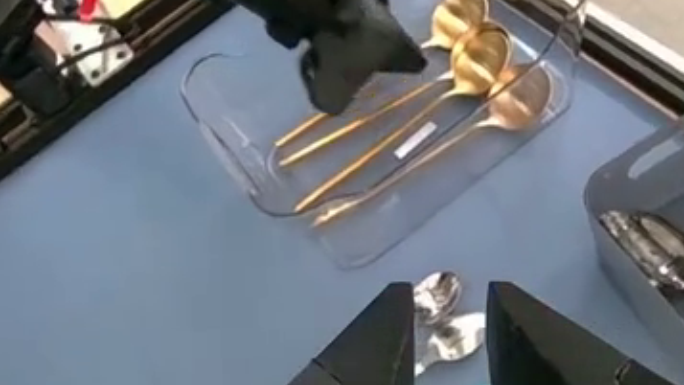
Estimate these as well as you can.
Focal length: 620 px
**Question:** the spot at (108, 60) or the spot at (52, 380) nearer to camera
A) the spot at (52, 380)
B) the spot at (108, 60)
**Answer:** A

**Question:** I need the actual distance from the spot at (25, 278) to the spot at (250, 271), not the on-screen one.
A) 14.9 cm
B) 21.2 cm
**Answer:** B

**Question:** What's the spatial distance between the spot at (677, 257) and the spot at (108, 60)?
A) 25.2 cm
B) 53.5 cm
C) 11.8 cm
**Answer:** B

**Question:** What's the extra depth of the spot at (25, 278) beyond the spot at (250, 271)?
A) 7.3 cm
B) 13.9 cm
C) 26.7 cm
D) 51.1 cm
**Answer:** A

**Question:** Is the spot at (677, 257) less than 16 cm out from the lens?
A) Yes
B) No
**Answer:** B

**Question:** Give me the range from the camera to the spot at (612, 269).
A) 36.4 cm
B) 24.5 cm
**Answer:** A

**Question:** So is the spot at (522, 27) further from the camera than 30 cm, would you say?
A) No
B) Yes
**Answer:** B

